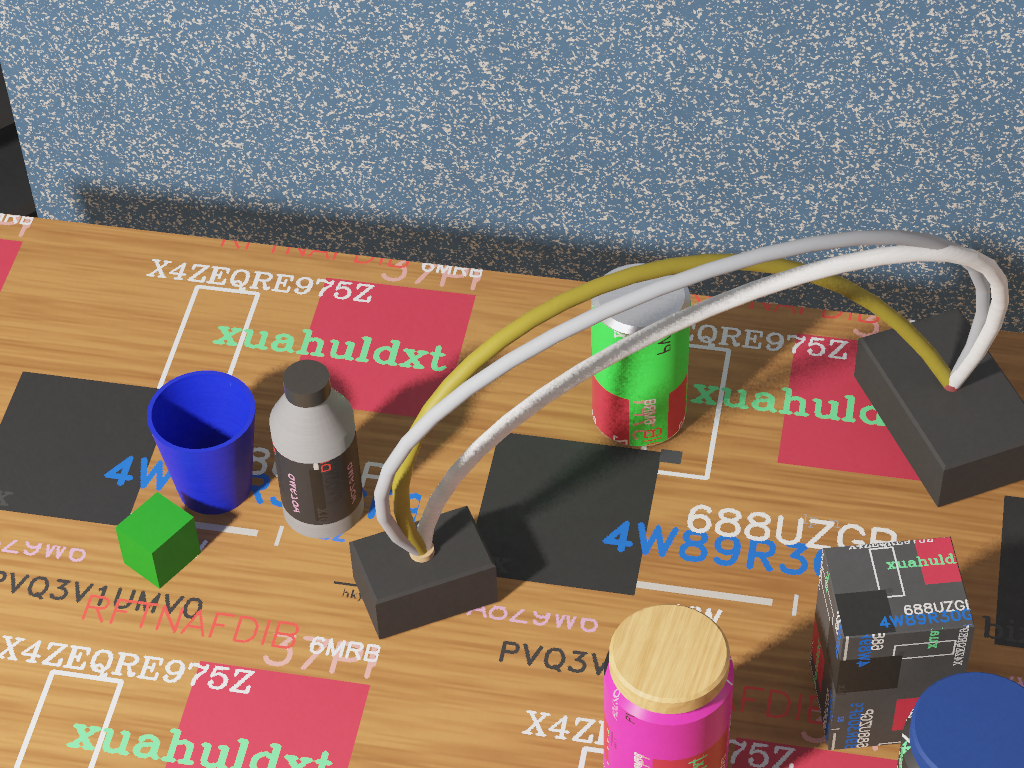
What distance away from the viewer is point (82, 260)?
1.815 meters

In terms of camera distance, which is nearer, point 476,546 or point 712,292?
point 476,546

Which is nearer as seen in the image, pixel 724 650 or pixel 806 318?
pixel 724 650

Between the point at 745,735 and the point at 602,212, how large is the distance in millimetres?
699

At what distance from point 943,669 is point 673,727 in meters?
0.180

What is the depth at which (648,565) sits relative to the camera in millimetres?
1612

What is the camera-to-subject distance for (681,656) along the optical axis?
139.9 cm

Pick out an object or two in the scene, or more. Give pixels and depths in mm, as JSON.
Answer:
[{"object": "block", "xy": [158, 540], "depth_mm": 1588}, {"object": "bottle", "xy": [316, 453], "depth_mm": 1568}]

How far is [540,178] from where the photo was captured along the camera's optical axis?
2.093m

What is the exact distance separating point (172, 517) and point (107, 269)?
282mm

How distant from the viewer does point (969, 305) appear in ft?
6.928

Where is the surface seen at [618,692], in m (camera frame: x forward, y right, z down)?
(1.404, 0.062, 0.179)

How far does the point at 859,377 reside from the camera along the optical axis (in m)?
1.706

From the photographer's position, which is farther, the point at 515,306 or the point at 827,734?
the point at 515,306

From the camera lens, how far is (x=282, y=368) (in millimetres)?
1738

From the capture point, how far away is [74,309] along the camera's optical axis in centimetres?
178.2

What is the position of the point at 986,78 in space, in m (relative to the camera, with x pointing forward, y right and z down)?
(1.919, 0.376, -0.242)

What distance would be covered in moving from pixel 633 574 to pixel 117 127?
0.773 m
